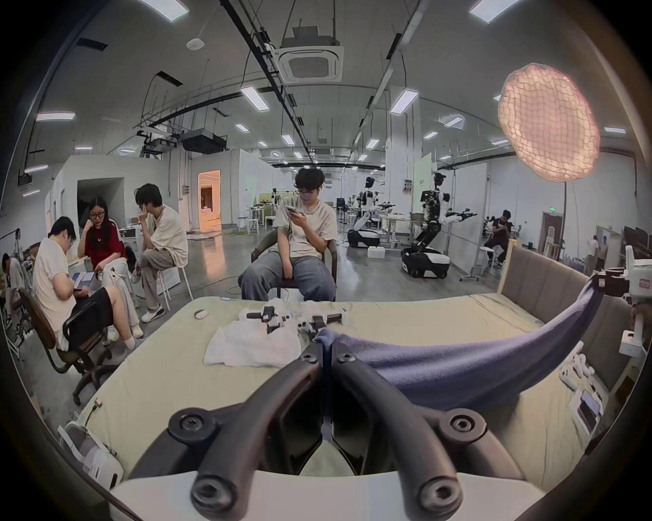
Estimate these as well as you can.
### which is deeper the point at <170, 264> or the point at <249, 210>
The point at <249, 210>.

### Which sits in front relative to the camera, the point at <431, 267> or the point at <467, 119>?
The point at <431, 267>.

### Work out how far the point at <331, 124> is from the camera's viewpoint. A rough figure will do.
Approx. 633 centimetres.

